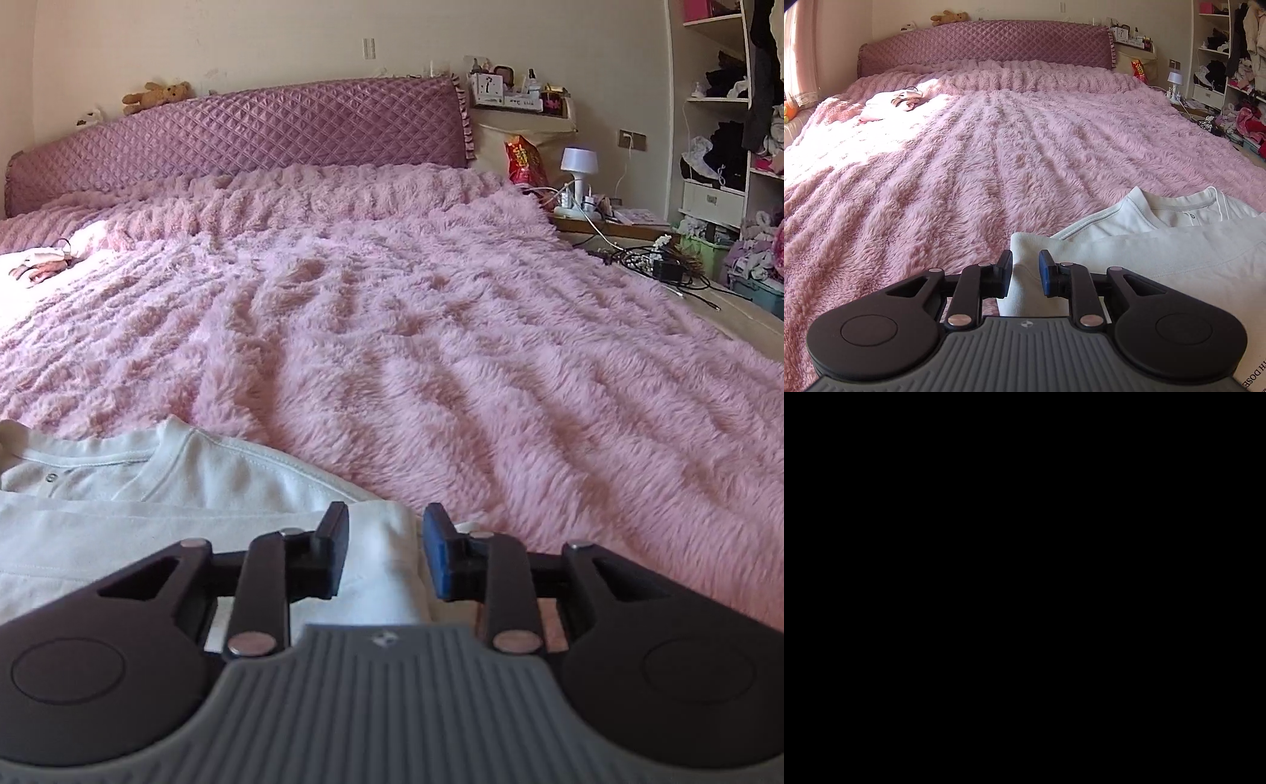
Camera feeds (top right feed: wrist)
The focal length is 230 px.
Give me the direct distance from the quilted headboard at 982,42 to the pink furry blanket at 994,157. Give it in metres.

about 1.553 meters

Depth to the point at 835,235, please. Give it in metres.

about 0.215 meters

Estimate how far the point at 905,145 lies from the point at 1001,80 in the physical scene. Give it in metres.

about 0.919 meters

